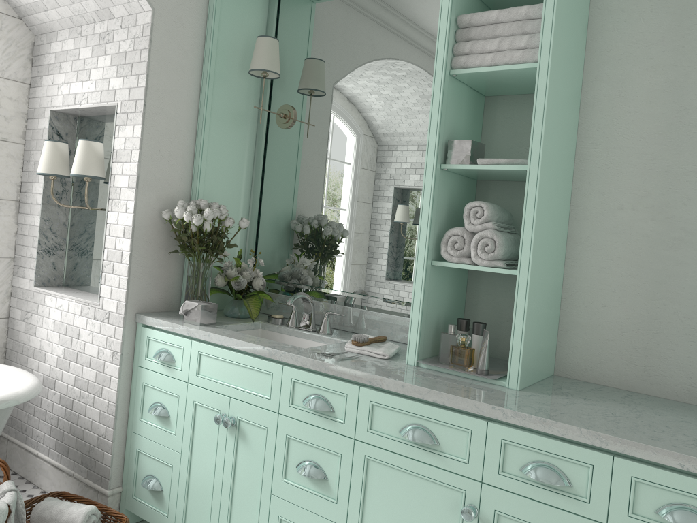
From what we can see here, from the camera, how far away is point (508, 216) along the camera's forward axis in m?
2.62

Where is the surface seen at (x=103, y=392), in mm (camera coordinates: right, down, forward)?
(-1312, 838, 3233)

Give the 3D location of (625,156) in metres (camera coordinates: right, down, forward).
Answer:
(1.16, -0.33, 2.53)

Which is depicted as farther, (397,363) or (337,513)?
(397,363)

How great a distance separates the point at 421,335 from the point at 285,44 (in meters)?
2.06

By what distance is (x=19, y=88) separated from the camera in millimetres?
3806

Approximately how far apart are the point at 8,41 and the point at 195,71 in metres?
1.30

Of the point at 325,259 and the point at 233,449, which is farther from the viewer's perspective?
the point at 325,259

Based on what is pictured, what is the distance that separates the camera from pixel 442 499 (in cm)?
216

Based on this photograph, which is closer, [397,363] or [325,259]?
[397,363]

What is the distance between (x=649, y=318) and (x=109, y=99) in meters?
2.91

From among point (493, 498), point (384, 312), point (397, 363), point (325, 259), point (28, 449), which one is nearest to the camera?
point (493, 498)

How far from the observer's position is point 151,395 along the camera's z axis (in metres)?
3.13

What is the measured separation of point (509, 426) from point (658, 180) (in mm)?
1201

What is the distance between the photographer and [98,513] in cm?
272

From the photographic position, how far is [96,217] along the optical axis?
12.0 ft

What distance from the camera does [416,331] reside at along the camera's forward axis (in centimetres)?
257

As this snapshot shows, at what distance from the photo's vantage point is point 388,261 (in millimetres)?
3172

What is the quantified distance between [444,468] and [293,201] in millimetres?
1876

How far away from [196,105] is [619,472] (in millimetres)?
2752

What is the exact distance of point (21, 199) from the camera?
3848mm

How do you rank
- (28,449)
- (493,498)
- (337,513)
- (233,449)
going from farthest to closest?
(28,449), (233,449), (337,513), (493,498)

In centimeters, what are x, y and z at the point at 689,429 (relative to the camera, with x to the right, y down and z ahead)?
(113, 64, 199)
